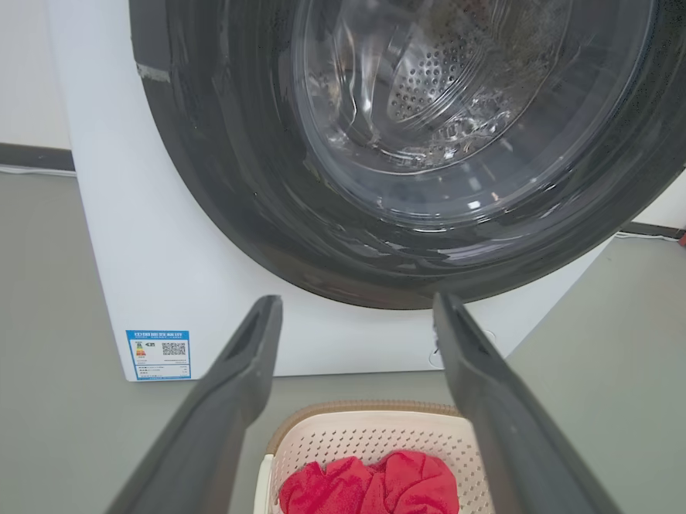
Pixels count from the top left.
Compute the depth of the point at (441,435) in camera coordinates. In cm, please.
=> 48.3 centimetres
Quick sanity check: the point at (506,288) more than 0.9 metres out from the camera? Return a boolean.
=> false
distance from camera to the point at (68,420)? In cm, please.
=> 49.2 centimetres
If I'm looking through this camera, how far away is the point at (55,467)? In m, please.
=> 0.451 metres
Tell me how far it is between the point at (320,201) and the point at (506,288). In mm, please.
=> 255 millimetres
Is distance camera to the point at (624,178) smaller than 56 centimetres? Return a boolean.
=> true
